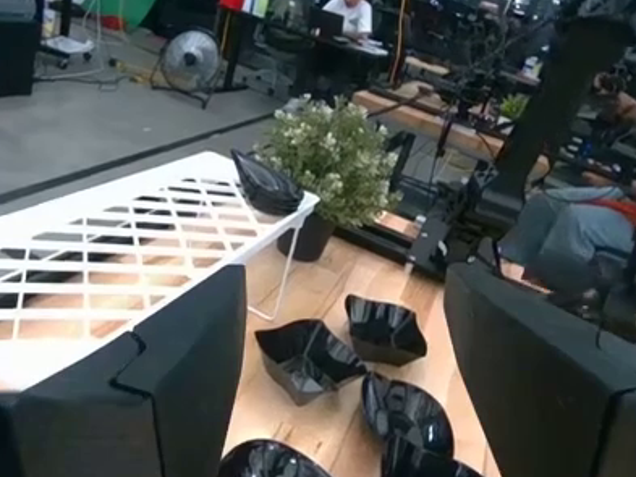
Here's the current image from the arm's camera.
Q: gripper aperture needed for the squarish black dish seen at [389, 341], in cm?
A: 8.3
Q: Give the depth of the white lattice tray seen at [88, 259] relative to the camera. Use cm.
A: 35.3
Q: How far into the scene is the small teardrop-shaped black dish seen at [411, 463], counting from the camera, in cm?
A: 40.8
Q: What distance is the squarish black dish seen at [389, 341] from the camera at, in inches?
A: 21.5
